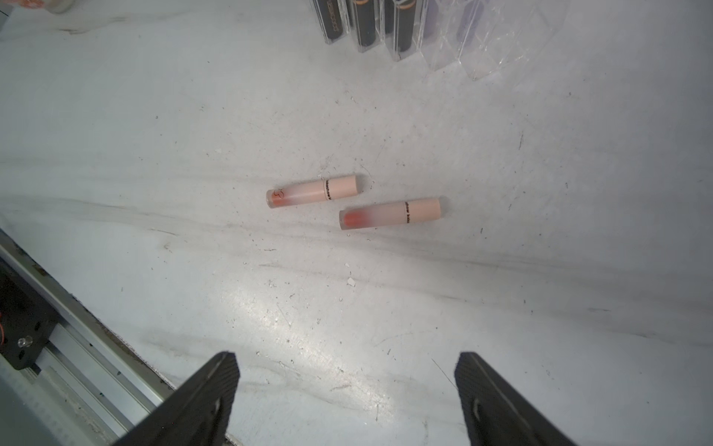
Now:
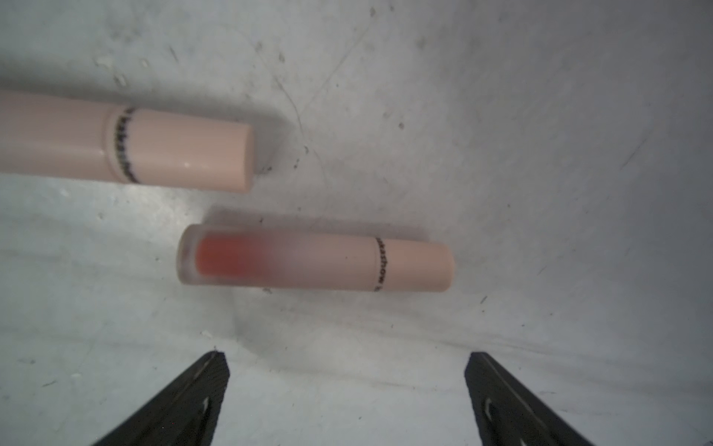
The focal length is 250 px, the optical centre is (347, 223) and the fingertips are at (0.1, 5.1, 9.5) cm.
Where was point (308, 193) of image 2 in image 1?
[377, 195]
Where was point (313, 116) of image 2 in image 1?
[373, 171]
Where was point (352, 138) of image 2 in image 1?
[388, 174]
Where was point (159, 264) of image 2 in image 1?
[330, 233]
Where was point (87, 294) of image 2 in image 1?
[308, 249]
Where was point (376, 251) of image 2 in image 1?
[404, 207]
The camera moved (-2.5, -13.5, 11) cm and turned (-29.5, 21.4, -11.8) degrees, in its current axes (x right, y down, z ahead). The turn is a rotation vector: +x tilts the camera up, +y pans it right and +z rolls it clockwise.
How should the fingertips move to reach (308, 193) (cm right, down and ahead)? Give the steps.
Match in image 1: (377, 195)
Lens distortion: small
Without the rotation = (377, 195) rotated by (29.5, -21.4, 11.8) degrees = (299, 37)
Parallax in y = 37 − 193 = -156 px
Pixels from centre = 37 − 223 = -186 px
Depth = (focal length × move down − pixels from centre × move ahead) ÷ parallax = (250 × (-13.5) − (-186) × 11) ÷ (-156) = (-3375 − (-2046)) ÷ (-156) = -1329 ÷ (-156) = 8.5 cm
Right of the camera = (x − centre x) × depth ÷ focal length = (308 − 347) × 8.5 ÷ 250 = -1.3 cm
Down from the camera = (y − centre y) × depth ÷ focal length = (193 − 223) × 8.5 ÷ 250 = -1.0 cm
From the fingertips = (right, down, depth) − fingertips = (-1.3, -1.0, 8.5) − (0.1, 5.1, 9.5) = (-1.4, -6.1, -1.0) cm
Between the fingers? no
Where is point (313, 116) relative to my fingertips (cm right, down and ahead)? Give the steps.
Match in image 1: (373, 171)
Lens distortion: small
Without the rotation = (373, 171) rotated by (29.5, -21.4, 11.8) degrees = (300, -3)
Parallax in y = -3 − 116 = -119 px
Pixels from centre = -3 − 223 = -226 px
Depth = (focal length × move down − pixels from centre × move ahead) ÷ parallax = (250 × (-13.5) − (-226) × 11) ÷ (-119) = (-3375 − (-2486)) ÷ (-119) = -889 ÷ (-119) = 7.5 cm
Right of the camera ≈ -1.0 cm
Down from the camera ≈ -3.0 cm
From the fingertips = (right, down, depth) − fingertips = (-1.0, -3.0, 7.5) − (0.1, 5.1, 9.5) = (-1.1, -8.1, -2.0) cm
Between the fingers? no
